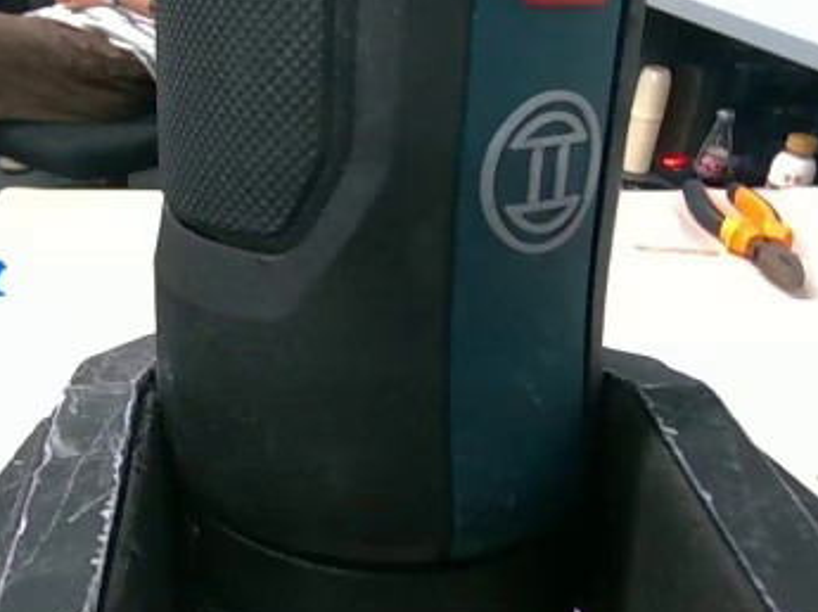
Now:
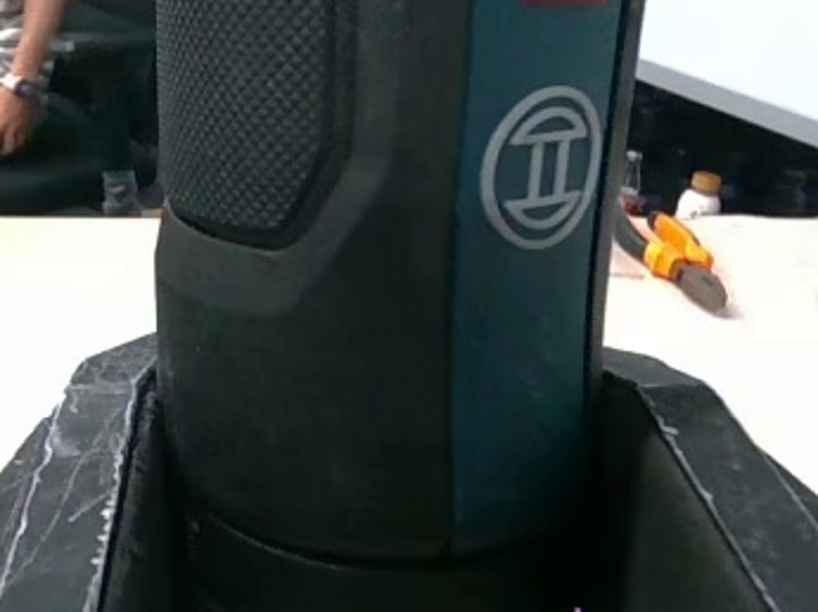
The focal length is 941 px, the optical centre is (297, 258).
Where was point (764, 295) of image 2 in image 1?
out of view
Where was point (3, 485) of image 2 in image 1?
on the gripper
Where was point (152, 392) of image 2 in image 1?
on the gripper
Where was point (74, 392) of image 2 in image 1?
on the gripper
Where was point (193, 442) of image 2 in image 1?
on the gripper
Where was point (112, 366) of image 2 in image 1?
on the gripper
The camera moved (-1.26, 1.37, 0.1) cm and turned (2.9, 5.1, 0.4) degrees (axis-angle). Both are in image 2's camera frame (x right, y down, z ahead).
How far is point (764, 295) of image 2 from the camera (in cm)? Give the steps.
Same point in image 1: out of view, so can't triangulate
Depth ≈ 61.4 cm
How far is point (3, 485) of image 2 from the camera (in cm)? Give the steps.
Same point in image 1: it moves with the camera, so can't triangulate
Depth ≈ 6.7 cm
